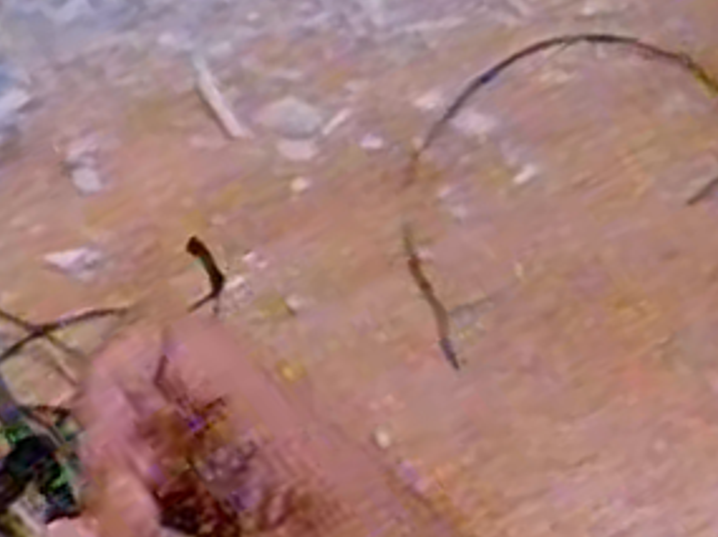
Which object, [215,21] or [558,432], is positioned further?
[215,21]

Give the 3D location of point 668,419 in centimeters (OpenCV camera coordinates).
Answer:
(10.0, 4.9, 54.0)

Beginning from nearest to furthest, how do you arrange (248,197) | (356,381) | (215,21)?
(356,381)
(248,197)
(215,21)

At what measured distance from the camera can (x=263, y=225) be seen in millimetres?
578

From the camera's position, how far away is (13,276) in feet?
1.850

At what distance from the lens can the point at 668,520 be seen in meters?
0.519

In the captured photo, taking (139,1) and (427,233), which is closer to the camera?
(427,233)

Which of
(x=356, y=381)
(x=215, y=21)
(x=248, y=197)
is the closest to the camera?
(x=356, y=381)

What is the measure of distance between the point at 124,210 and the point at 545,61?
0.174 m

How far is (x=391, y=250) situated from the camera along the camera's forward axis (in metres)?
0.574

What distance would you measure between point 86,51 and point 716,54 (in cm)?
23.8

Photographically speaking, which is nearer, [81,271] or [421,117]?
[81,271]

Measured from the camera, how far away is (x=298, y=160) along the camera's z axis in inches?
23.67

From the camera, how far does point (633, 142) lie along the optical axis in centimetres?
61.8

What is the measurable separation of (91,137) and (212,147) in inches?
1.72

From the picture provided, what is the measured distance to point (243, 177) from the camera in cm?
59.3

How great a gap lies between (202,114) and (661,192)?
16.8cm

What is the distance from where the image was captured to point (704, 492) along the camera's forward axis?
52.4 centimetres

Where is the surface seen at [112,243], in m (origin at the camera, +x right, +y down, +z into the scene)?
(-0.084, -0.009, 0.570)

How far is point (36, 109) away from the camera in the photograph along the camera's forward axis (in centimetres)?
60.9

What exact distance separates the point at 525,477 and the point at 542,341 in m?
0.054

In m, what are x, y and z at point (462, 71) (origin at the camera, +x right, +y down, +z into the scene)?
(0.039, -0.074, 0.640)

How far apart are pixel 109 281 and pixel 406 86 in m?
0.143
